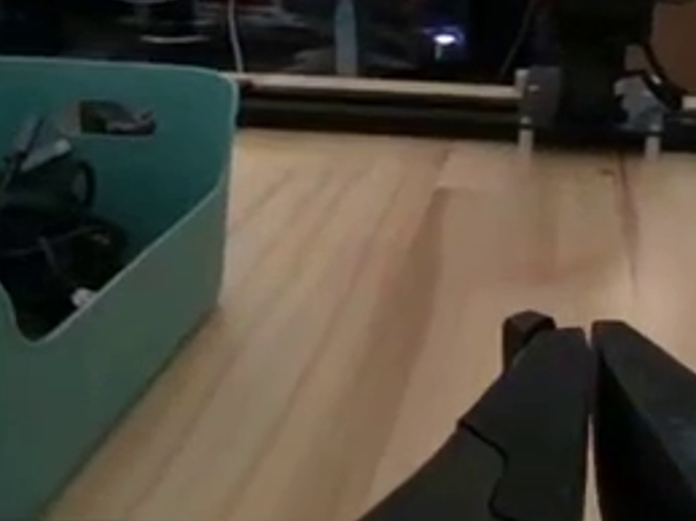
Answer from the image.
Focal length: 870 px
Operator: does pixel (627,498) exceed 100 millimetres in distance from the camera
[A] Yes
[B] No
Robot: B
Operator: closer one? pixel (280,41) / pixel (665,283)
[A] pixel (280,41)
[B] pixel (665,283)
Robot: B
Operator: I want to know how far pixel (670,165) is from the camera.
[A] 1344 millimetres
[B] 5176 millimetres
[C] 2638 millimetres
[D] 685 millimetres
Robot: D
Operator: Find which of pixel (124,334) and pixel (493,288) lies farther from the camera.
[A] pixel (124,334)
[B] pixel (493,288)
Robot: B
Operator: Compute the depth of pixel (415,106) in camera coordinates.
[A] 567 millimetres
[B] 396 millimetres
[C] 277 millimetres
[D] 811 millimetres
Robot: D
Operator: Please determine how far apart pixel (670,165) and pixel (415,106) are.
[A] 351 millimetres
[B] 247 millimetres
Robot: B
